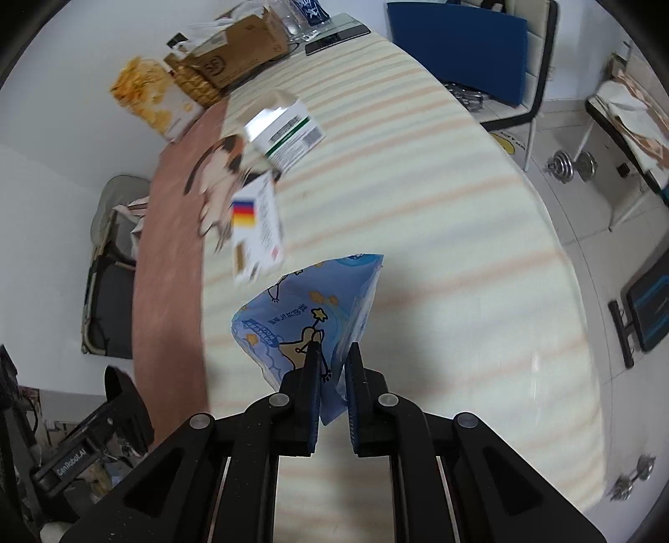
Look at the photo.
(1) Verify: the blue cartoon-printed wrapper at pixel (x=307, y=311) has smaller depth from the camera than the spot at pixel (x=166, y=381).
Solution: Yep.
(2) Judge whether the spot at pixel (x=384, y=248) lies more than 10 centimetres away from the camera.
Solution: Yep.
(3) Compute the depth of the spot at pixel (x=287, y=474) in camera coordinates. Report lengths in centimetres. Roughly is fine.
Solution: Approximately 21 centimetres.
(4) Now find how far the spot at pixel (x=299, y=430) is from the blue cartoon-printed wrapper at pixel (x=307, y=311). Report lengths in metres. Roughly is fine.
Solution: Around 0.07 metres, point to point.
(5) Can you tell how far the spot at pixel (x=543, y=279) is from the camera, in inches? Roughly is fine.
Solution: It's roughly 7 inches from the lens.
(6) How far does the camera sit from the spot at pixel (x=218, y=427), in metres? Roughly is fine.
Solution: The spot at pixel (x=218, y=427) sits about 0.06 metres away.
